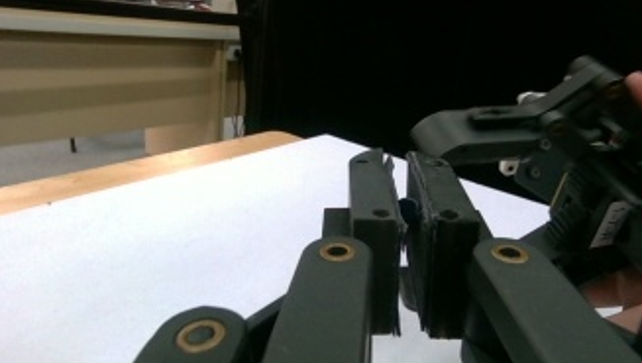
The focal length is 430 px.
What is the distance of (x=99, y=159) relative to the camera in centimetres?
225.1

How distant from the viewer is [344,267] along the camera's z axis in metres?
0.07

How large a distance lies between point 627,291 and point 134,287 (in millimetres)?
289

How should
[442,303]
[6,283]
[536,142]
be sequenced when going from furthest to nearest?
[6,283] > [536,142] > [442,303]

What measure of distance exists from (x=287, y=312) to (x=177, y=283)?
26.2 centimetres

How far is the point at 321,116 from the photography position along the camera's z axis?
1.45 m

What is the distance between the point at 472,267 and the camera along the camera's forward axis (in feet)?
0.24

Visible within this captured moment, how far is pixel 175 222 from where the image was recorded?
376 millimetres

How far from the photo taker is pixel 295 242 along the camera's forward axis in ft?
1.21

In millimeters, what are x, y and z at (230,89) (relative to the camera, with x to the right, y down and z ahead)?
(-405, -418, 1971)

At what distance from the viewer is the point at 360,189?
9.6 cm

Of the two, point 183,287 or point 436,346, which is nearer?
point 436,346

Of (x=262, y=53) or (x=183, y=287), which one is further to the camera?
(x=262, y=53)

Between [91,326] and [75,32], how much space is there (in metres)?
1.52

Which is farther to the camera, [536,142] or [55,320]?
[55,320]

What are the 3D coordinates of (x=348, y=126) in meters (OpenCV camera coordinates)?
(0.092, -0.178, 1.384)

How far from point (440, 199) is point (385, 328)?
0.03 metres

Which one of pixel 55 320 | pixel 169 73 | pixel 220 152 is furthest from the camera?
pixel 169 73

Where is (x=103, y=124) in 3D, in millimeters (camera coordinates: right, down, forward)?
(-821, -215, 1674)

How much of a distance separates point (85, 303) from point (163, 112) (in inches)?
66.00

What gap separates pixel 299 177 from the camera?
0.50 meters

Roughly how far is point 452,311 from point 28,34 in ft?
5.50

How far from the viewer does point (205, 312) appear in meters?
0.06
